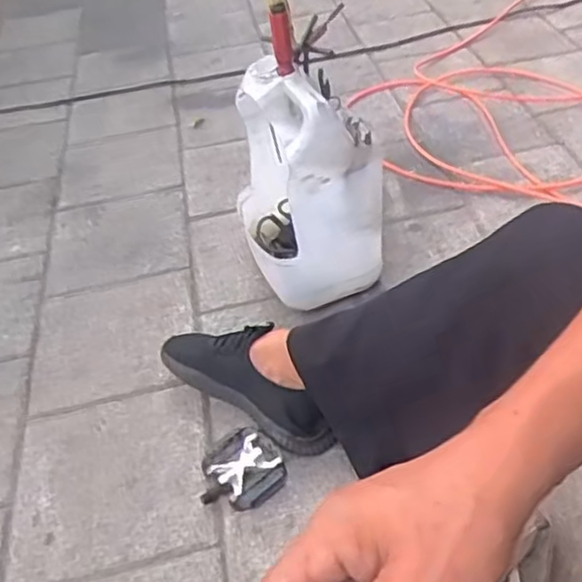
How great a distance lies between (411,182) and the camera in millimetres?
1251

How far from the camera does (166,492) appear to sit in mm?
871

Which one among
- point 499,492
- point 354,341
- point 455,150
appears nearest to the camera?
point 499,492

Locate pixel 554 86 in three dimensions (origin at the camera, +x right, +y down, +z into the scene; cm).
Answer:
(58.3, -45.3, 144.1)

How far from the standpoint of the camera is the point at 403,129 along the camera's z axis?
1.408m

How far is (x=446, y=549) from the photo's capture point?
29.9 cm

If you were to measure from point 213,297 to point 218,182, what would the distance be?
0.317m

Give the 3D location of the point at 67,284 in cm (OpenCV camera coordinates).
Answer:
(-36.3, -1.2, 115.1)

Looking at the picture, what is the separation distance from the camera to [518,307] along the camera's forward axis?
58.6cm

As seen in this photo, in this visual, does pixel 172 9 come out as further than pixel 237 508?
Yes

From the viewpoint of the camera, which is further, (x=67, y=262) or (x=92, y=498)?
(x=67, y=262)

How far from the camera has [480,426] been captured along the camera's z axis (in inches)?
13.17

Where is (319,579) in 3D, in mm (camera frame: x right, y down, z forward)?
(14, 132, 321)

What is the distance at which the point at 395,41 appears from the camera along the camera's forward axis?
1687 mm

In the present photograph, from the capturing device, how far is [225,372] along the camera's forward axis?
0.900m

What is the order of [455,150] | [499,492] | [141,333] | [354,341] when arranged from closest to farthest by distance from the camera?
[499,492], [354,341], [141,333], [455,150]

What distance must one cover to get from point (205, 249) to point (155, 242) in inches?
3.85

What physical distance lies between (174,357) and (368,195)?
1.153ft

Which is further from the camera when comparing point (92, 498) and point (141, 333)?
point (141, 333)

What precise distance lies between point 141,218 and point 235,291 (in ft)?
0.942

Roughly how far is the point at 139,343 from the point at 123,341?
28mm

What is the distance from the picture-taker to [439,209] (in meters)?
1.209

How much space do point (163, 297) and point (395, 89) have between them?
0.749 metres
